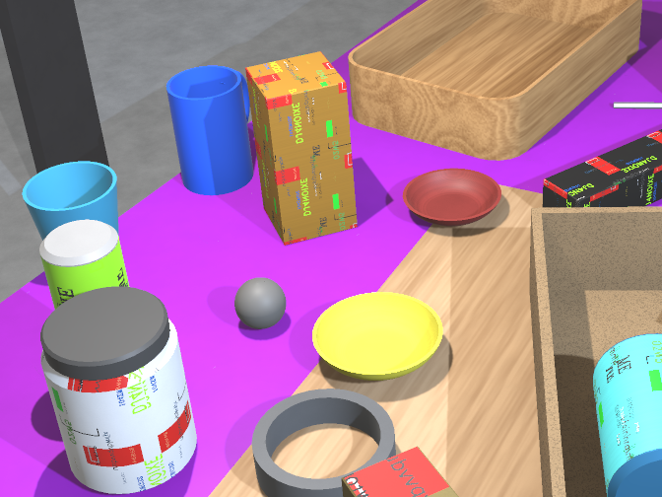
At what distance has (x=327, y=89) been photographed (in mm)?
931

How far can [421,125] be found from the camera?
1116mm

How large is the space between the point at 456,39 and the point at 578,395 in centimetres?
59.2

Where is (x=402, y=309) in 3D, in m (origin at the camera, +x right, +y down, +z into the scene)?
(0.054, 0.046, 0.890)

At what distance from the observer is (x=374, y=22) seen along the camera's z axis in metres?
2.929

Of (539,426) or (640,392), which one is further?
(539,426)

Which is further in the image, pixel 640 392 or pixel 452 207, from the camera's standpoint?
pixel 452 207

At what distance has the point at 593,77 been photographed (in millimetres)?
1173

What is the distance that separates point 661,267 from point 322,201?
0.281m

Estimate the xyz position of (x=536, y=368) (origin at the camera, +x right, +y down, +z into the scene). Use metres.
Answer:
(0.143, 0.083, 0.816)

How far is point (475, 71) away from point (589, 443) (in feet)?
1.829

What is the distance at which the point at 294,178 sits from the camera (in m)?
0.965

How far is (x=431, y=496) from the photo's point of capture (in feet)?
1.683

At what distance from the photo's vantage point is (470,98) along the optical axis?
1.063m

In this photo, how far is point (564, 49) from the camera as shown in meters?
1.260

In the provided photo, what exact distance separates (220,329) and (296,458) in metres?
0.157

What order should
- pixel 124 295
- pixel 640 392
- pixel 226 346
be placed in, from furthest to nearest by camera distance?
pixel 226 346, pixel 124 295, pixel 640 392
